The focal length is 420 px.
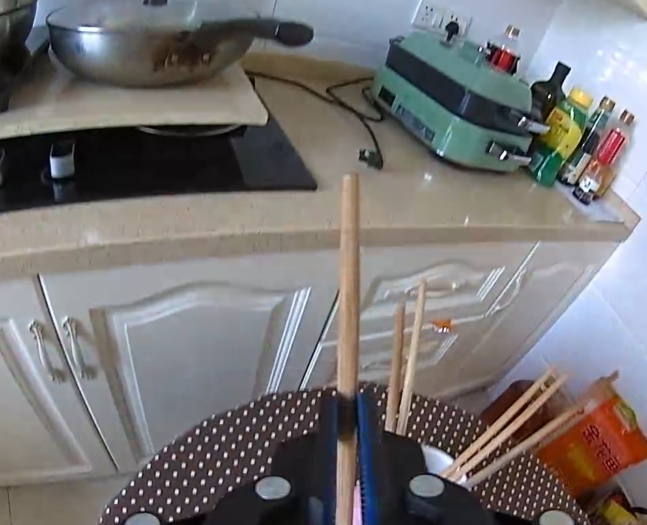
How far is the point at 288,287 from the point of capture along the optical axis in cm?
56.4

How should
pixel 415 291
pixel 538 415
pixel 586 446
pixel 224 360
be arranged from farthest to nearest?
pixel 538 415 > pixel 586 446 > pixel 415 291 > pixel 224 360

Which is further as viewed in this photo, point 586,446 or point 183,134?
point 586,446

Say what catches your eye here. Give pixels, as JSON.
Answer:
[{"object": "cup", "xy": [438, 460]}]

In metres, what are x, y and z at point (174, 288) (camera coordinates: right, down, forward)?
(-0.183, 0.030, 0.490)

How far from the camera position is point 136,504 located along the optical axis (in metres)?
0.292

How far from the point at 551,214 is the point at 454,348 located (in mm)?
385

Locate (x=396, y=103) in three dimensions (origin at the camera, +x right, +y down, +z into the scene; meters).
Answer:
(0.141, -0.317, 0.779)

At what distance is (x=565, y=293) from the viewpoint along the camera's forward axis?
981 mm

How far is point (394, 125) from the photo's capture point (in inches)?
32.11

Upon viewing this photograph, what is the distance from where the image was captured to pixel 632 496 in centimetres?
81.6

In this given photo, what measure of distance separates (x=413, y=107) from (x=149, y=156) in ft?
1.587

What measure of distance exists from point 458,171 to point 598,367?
0.731 m

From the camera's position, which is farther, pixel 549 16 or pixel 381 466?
pixel 549 16

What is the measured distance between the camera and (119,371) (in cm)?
55.8

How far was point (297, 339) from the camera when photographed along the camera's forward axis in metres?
0.667

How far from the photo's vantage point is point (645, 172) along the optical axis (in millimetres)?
816

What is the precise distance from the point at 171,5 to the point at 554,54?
3.541 feet
